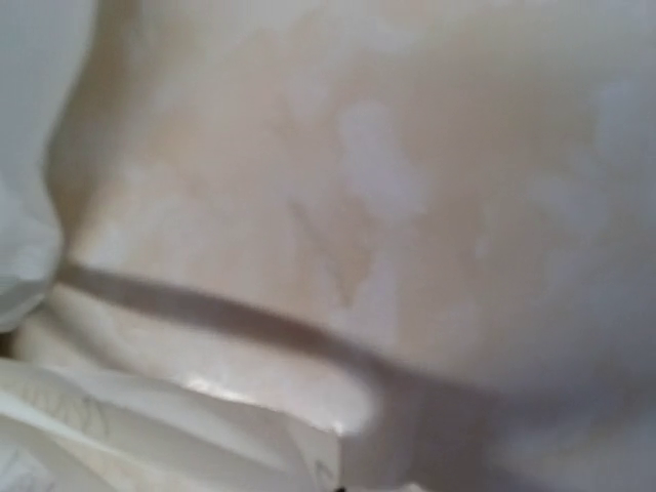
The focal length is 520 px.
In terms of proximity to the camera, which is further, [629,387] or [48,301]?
[48,301]

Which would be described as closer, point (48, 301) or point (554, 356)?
point (554, 356)

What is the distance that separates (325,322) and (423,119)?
4.7 cm

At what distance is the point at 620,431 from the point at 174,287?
0.107m

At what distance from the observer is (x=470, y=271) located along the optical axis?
97 mm

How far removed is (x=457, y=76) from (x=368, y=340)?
0.056 metres

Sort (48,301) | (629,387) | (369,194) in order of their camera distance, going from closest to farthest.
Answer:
(629,387)
(369,194)
(48,301)

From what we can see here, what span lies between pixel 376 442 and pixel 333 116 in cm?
7.0

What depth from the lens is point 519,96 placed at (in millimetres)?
90

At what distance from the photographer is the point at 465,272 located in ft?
0.320

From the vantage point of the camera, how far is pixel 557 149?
0.088 meters

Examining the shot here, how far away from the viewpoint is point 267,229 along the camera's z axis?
118 mm

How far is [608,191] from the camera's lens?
0.084m

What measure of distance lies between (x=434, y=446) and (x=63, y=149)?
0.135 m

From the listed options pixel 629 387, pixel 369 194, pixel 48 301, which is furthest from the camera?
pixel 48 301

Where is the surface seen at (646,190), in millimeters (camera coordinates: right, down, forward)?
(56, -10, 81)

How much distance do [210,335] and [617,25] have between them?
0.111 m

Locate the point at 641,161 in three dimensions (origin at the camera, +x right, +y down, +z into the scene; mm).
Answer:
(55, -15, 81)

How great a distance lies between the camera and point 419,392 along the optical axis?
10.4 cm

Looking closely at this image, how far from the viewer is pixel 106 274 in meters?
0.145

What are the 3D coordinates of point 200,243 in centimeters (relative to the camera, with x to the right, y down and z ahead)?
(-3.0, -0.1, 12.7)

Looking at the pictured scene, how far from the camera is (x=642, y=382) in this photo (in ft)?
0.273
